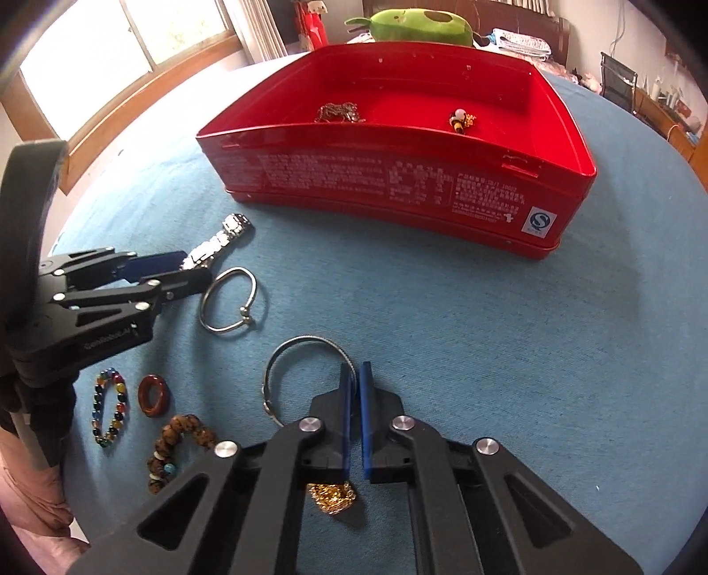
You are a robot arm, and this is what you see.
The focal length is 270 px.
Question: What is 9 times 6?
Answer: It's 54

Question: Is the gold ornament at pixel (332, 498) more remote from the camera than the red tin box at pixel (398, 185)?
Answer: Nope.

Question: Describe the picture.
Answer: Two black grippers reach over a blue surface with bracelets and other small jewelry, near an open red box with a few trinkets inside.

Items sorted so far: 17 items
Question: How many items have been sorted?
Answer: 17 items have been sorted so far.

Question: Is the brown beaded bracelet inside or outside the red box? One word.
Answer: Outside

